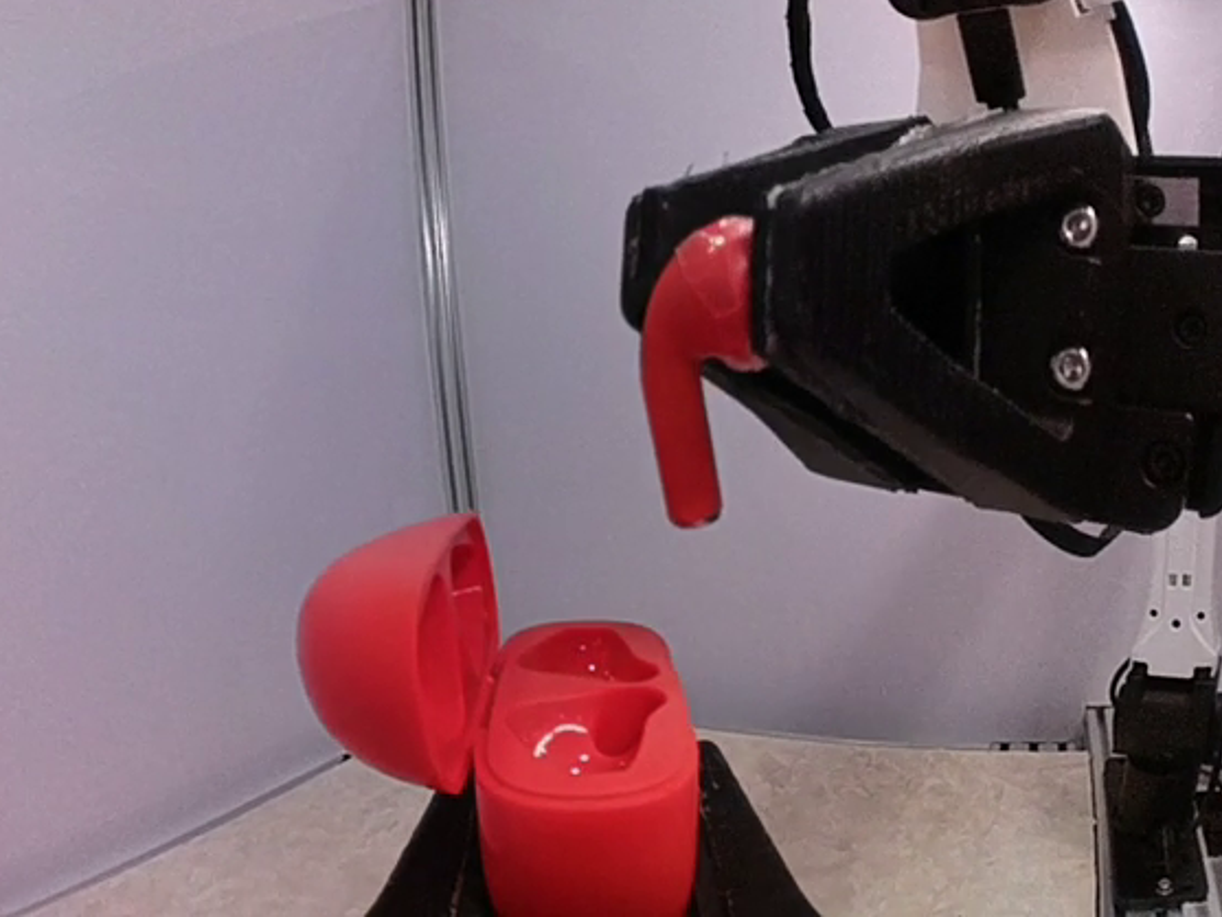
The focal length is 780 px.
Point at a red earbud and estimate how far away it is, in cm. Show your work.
Pixel: (687, 413)
Opposite edges: (692, 234), (715, 521)
Apparent size = sqrt((715 - 692)^2 + (521 - 234)^2) = 288 px
Physical size: about 3.1 cm
Depth = focal length * physical size / apparent size = 780 * 3.1 / 288 = 8.4 cm
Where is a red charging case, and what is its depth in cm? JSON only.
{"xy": [584, 764], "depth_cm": 6.9}
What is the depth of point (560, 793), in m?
0.060
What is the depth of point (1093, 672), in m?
0.610
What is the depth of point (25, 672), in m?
0.496
